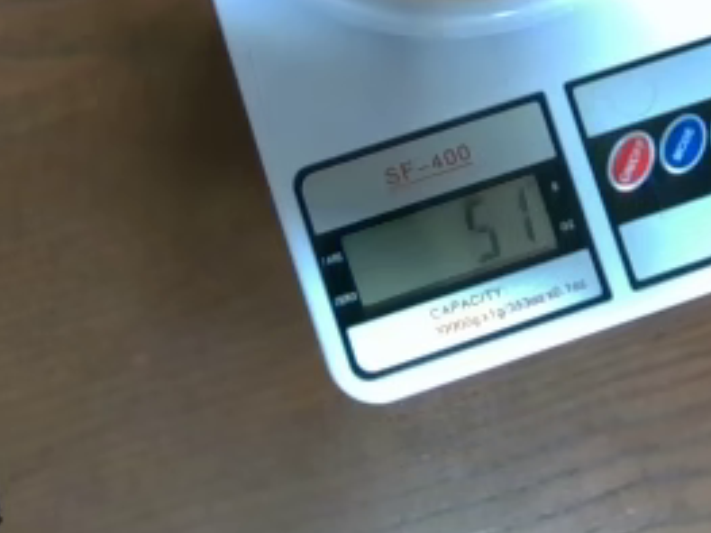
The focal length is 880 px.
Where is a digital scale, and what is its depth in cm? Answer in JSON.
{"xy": [558, 160], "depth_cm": 22.4}
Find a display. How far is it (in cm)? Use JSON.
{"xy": [482, 231], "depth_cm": 22.1}
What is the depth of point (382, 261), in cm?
22.0
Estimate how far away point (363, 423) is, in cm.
22.9
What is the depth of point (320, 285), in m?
0.219
